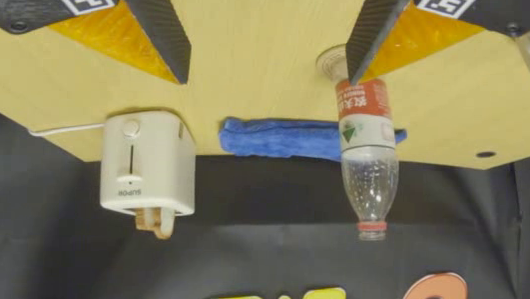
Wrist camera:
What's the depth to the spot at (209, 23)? 11.2 in
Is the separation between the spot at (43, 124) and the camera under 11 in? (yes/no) no
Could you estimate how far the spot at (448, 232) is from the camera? 30.1 in
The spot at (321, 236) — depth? 26.0 in
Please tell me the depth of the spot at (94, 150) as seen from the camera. 22.8 in
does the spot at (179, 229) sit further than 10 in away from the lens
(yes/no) yes
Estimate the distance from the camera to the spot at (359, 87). 12.3 in
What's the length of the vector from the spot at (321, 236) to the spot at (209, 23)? 21.4 in
